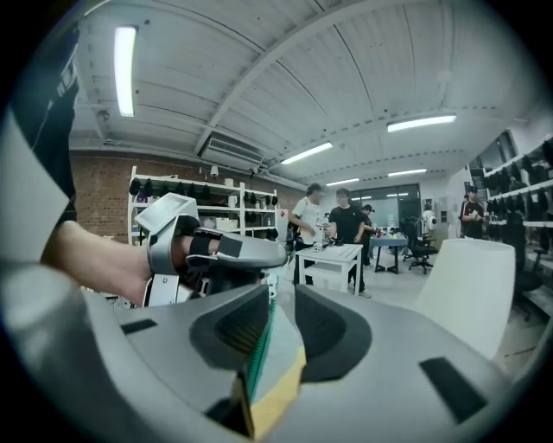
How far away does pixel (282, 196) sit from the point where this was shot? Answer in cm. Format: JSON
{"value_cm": 446.8}
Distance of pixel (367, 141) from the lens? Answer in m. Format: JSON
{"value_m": 2.447}
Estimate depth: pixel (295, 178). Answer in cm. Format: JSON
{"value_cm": 501.7}
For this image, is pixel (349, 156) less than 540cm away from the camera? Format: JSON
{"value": true}
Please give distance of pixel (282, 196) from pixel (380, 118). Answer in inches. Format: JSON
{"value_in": 136.4}
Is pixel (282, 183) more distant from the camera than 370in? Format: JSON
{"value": false}
